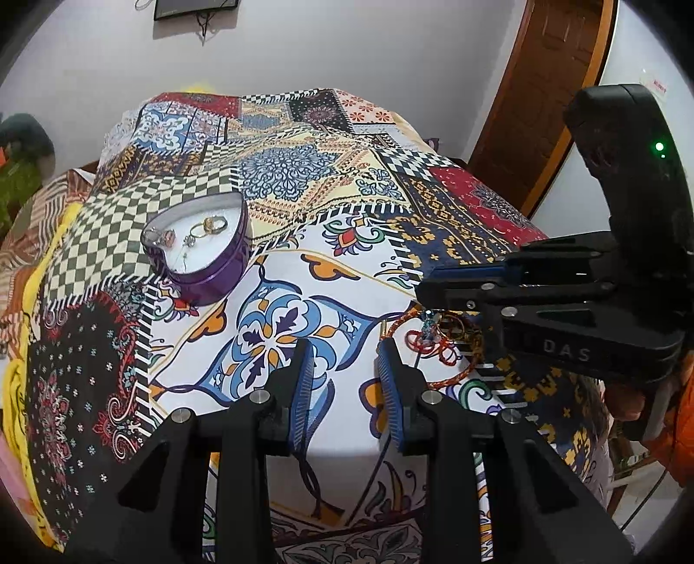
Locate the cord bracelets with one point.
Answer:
(433, 342)

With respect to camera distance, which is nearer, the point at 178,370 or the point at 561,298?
the point at 561,298

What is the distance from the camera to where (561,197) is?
34.12 inches

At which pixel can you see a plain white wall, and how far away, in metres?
[347,57], 1.074 metres

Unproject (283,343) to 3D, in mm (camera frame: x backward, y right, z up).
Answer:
(-133, -33, -33)

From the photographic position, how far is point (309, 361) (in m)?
0.11

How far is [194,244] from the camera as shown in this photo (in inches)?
7.22

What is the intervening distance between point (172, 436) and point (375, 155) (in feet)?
1.06

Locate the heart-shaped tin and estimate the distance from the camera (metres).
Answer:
[203, 256], 0.174 metres

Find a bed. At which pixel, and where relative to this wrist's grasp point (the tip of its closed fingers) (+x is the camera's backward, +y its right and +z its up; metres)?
[303, 182], offset (-0.142, -0.047, 0.139)

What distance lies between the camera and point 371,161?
0.924ft

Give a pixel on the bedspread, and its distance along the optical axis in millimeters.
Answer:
(277,329), 139 millimeters

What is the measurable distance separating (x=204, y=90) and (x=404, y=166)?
4.159 ft

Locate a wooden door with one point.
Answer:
(546,95)

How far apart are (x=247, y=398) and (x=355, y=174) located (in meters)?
0.24

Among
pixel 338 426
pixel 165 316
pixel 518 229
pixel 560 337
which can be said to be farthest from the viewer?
pixel 518 229

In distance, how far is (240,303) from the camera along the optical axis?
170 millimetres

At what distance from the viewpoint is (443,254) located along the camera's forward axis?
0.636 feet

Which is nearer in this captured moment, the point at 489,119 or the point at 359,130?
the point at 359,130

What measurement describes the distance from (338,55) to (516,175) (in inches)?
54.12

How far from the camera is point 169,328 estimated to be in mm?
156

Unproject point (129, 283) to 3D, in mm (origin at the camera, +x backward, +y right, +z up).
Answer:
(-168, -182, -4)

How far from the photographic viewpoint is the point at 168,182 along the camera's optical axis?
272mm
